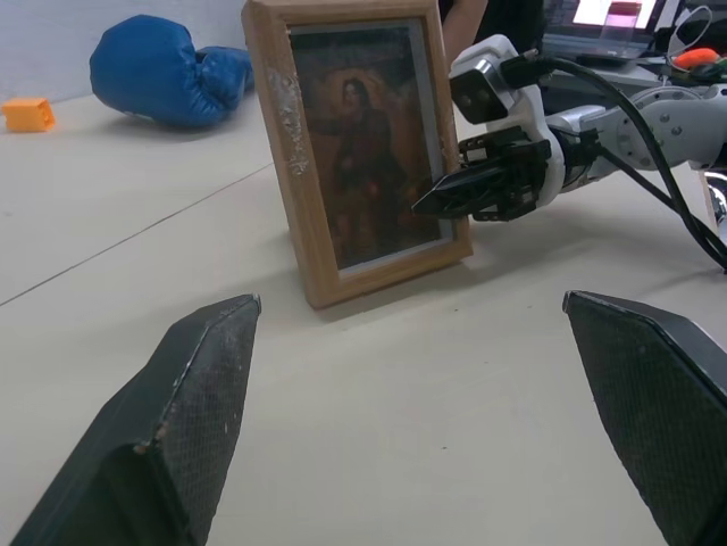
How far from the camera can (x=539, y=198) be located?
12.13 inches

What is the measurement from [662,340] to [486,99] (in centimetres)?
25.9

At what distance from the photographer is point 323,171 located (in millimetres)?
268

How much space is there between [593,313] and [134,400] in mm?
83

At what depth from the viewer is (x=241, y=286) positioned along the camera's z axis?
0.310 m

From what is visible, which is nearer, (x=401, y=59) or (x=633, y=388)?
(x=633, y=388)

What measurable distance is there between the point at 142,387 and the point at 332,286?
215mm

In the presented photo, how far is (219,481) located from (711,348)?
0.262ft

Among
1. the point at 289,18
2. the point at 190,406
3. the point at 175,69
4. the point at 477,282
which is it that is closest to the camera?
the point at 190,406

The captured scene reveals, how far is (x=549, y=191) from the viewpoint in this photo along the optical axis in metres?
0.305

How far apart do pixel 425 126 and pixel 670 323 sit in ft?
0.798

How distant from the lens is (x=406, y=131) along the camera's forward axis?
28.8 centimetres

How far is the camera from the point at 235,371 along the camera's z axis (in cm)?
8.5

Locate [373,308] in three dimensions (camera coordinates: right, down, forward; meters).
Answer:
(0.006, 0.023, 0.299)

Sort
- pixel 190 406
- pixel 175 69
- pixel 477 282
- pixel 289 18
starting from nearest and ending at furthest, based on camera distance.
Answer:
pixel 190 406, pixel 289 18, pixel 477 282, pixel 175 69

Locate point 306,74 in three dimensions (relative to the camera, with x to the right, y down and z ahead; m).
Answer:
(-0.033, -0.113, 0.253)

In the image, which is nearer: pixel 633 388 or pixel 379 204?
pixel 633 388

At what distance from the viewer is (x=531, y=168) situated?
0.970ft

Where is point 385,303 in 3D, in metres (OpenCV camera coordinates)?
(0.015, 0.019, 0.304)

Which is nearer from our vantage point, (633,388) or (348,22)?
(633,388)

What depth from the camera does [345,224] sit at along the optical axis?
0.919 feet

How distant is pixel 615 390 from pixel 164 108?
57.3cm

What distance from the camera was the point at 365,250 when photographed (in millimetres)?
289
